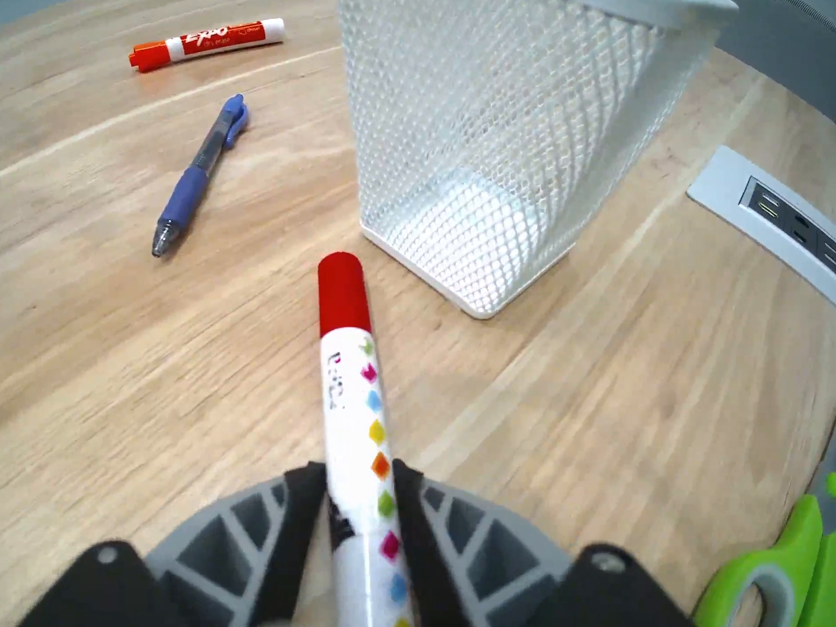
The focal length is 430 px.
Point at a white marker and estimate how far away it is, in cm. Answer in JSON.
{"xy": [368, 559], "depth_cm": 9.3}
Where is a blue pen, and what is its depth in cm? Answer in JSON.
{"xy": [231, 121], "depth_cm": 22.2}
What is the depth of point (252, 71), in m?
0.28
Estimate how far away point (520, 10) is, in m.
0.07
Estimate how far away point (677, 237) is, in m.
0.20
